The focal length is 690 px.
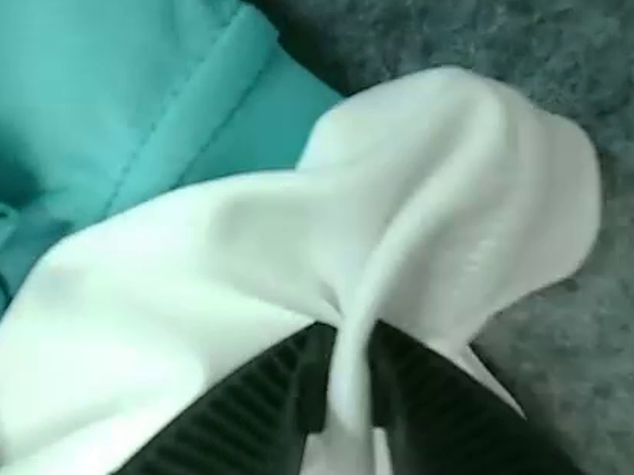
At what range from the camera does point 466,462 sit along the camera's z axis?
0.309 ft

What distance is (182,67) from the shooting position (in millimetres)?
97

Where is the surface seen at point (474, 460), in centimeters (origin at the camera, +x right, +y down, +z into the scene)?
(2.2, 3.1, 9.5)

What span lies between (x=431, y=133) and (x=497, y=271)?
0.033 meters

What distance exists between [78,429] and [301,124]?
0.063 metres

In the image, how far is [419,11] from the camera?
12.3 cm

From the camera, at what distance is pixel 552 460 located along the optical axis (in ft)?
0.310

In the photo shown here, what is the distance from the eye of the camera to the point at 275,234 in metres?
0.107

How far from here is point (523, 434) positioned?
10.0 cm

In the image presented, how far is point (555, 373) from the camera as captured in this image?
0.510 ft

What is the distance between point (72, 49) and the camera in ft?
0.325

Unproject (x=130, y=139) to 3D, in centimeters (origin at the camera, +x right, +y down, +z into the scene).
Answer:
(-2.7, -1.4, 10.3)

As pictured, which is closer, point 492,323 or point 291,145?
point 291,145

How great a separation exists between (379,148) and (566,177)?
0.040m

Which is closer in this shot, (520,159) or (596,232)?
(520,159)

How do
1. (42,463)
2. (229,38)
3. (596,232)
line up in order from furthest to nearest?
(596,232), (42,463), (229,38)

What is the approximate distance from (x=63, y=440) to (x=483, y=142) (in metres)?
0.084

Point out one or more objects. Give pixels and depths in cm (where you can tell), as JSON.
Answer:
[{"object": "teal shirt", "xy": [60, 43], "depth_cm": 9.9}, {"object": "white shirt", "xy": [396, 226]}]
